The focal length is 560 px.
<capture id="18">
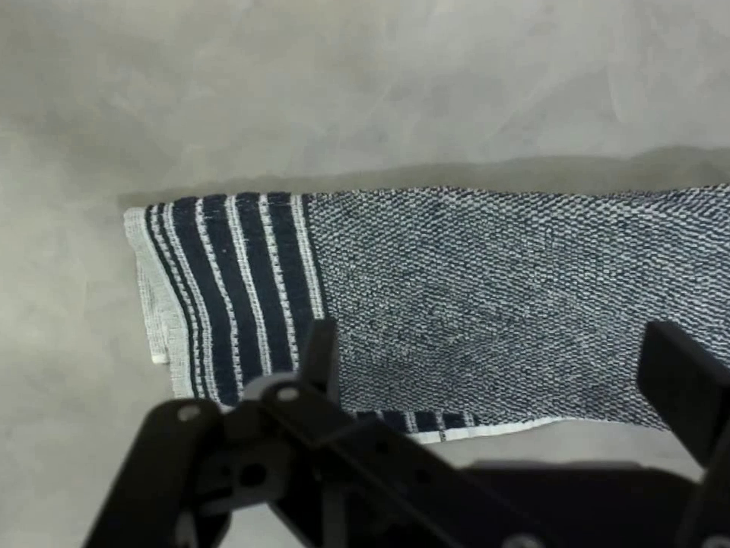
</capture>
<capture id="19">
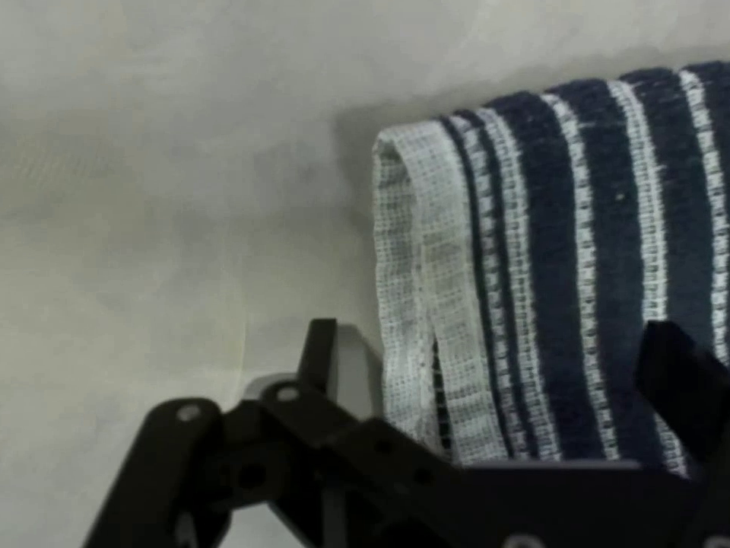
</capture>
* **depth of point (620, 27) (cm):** 16.2
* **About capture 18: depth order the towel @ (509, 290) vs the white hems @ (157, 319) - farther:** white hems
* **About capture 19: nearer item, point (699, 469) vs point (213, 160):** point (213, 160)
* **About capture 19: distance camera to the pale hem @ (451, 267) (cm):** 14.7
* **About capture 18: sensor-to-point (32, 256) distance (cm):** 37.4
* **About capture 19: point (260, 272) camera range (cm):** 15.7
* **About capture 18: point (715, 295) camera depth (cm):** 32.2
